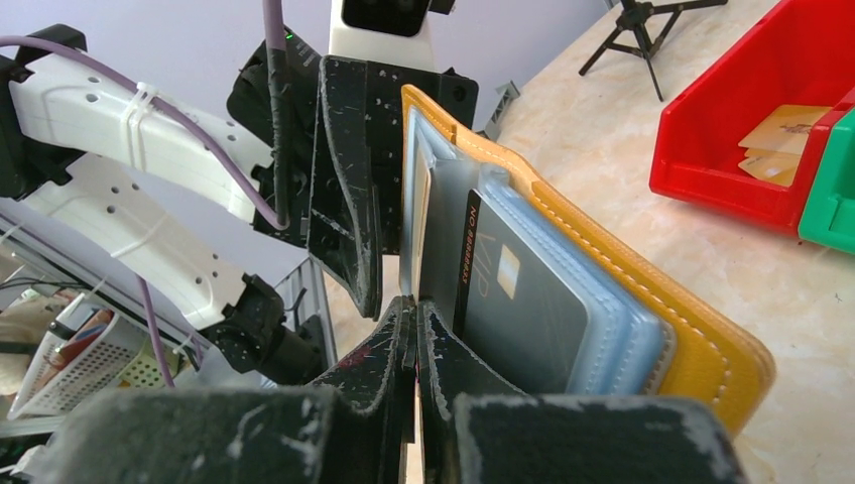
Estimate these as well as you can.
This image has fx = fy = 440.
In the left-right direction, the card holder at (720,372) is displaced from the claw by 52 mm right.
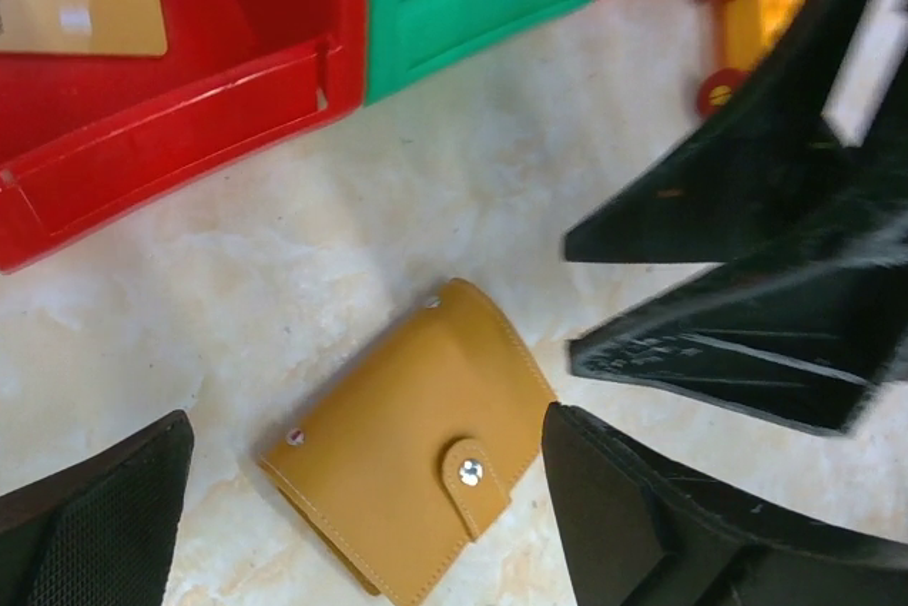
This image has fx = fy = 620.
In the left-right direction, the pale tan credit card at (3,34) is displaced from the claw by 110 mm left.
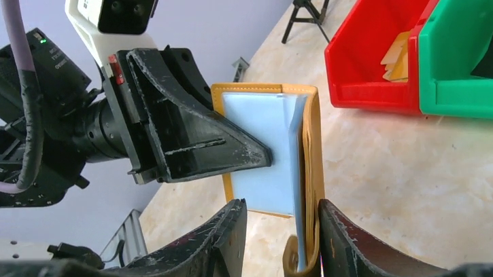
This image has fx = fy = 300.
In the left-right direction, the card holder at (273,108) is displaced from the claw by 6 mm left.
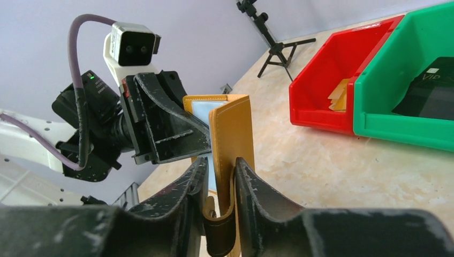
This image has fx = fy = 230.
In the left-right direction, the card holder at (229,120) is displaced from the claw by 5 mm right.
